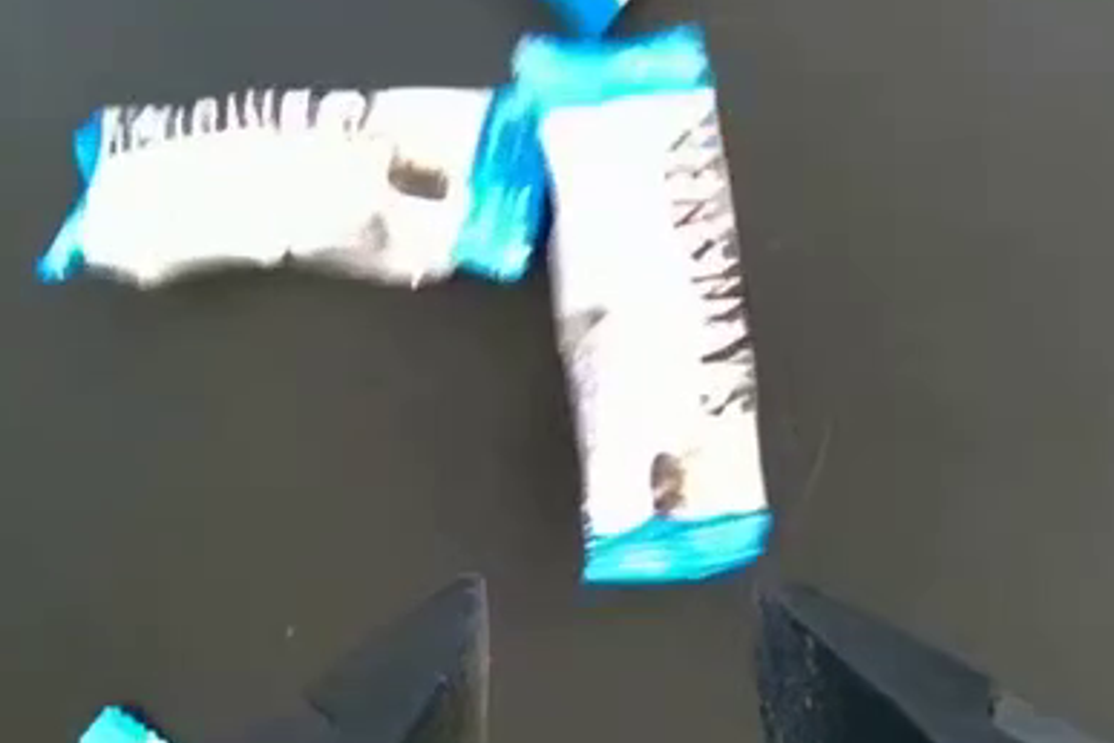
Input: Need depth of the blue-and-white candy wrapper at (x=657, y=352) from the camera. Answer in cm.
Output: 15.7 cm
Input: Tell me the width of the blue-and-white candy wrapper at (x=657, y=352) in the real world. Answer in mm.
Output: 32 mm
